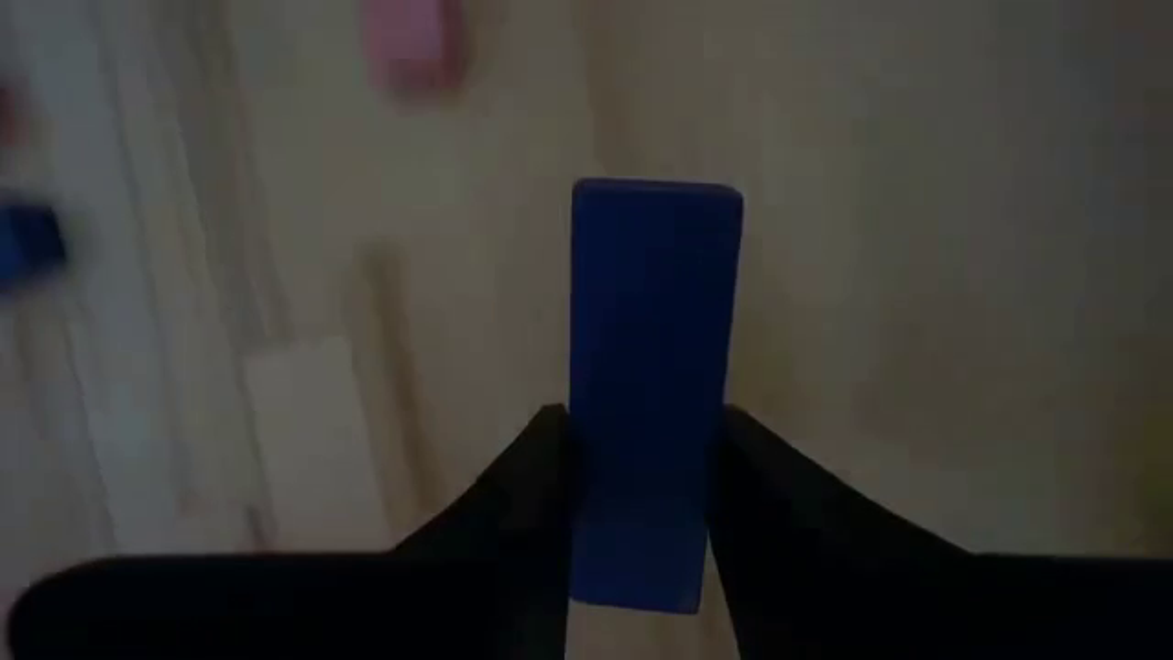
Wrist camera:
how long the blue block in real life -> 0.072 m
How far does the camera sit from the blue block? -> 0.091 m
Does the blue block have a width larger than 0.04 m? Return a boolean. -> False
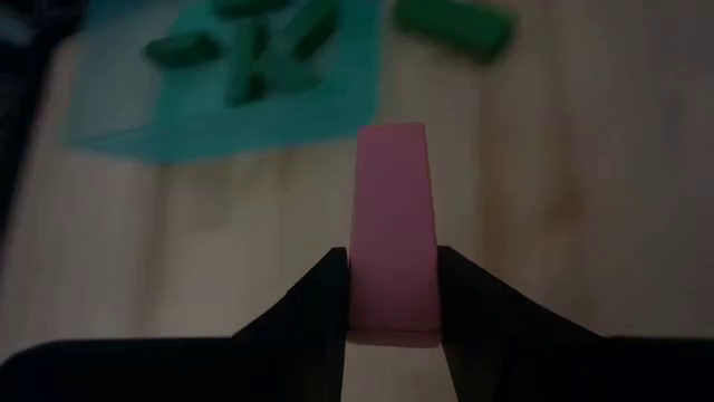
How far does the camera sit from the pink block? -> 0.107 m
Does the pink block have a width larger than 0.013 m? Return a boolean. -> True
